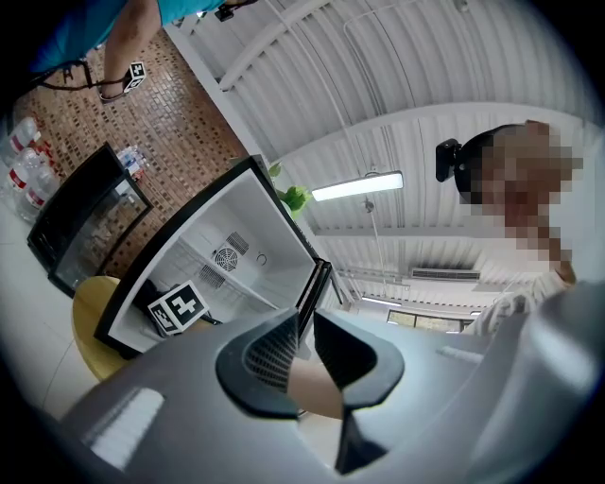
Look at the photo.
Question: Between pixel (x=239, y=302) and pixel (x=273, y=157), what's closest to the camera?
Answer: Pixel (x=239, y=302)

Question: Determine whether pixel (x=389, y=137) is positioned at a distance of less than 9 ft from the camera.
Answer: Yes

Question: How much extra depth does pixel (x=400, y=301) have over pixel (x=257, y=145)?
Answer: 5.8 ft

